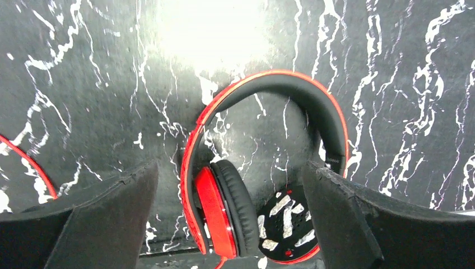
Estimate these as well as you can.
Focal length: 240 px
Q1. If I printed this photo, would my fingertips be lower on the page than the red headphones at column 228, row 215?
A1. No.

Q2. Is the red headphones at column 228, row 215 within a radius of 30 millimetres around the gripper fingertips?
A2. No.

